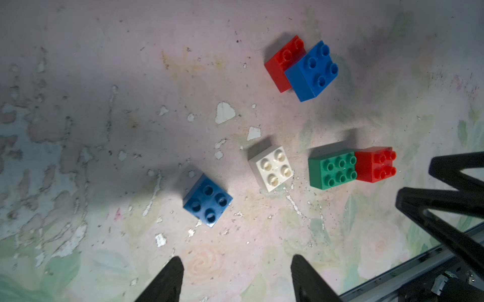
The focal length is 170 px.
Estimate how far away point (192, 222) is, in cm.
16.2
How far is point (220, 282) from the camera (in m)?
0.179
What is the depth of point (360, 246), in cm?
24.2
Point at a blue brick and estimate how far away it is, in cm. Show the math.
Pixel: (313, 72)
Edge pixels: (301, 58), (325, 87)
Size in the image = √((325 − 301)² + (87 − 58)²) = 38 px
Actual size ≈ 3.0 cm
Depth = focal length × actual size / size in the image = 170 × 3.0 / 38 = 13.4 cm
